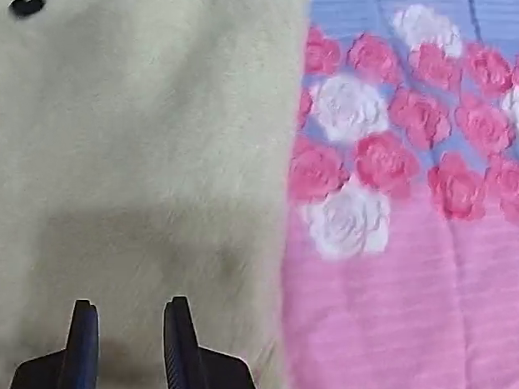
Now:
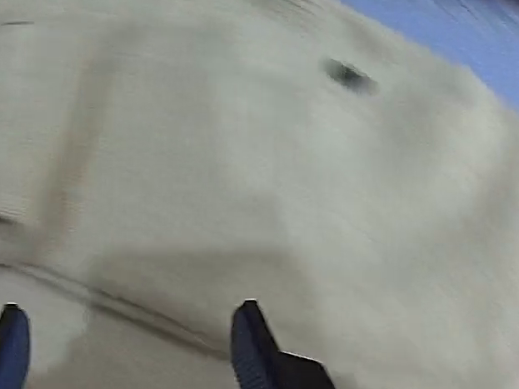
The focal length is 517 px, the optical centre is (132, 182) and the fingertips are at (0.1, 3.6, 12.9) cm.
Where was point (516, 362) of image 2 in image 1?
[252, 262]
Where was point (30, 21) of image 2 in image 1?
out of view
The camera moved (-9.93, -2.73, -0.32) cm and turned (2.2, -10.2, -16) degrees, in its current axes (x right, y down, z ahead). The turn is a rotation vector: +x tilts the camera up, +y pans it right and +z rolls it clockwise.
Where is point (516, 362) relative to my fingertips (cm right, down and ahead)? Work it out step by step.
In image 1: (252, 262)
Lens distortion: too large to triangulate
Depth: about 15.9 cm
Right of the camera: about 15.8 cm
Down from the camera: about 7.4 cm
Offset = (right, down, depth) - fingertips = (15.8, 7.4, 15.9) - (0.1, 3.6, 12.9) = (15.7, 3.8, 3.0) cm
If I closed now, would that point be between the fingertips? no
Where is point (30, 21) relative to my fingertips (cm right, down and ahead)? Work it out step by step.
In image 1: out of view, so can't triangulate
Depth: about 28.4 cm
Right of the camera: about -5.9 cm
Down from the camera: about -9.3 cm
Offset = (right, down, depth) - fingertips = (-5.9, -9.3, 28.4) - (0.1, 3.6, 12.9) = (-6.0, -12.9, 15.5) cm
If I closed now, would that point be between the fingertips? no
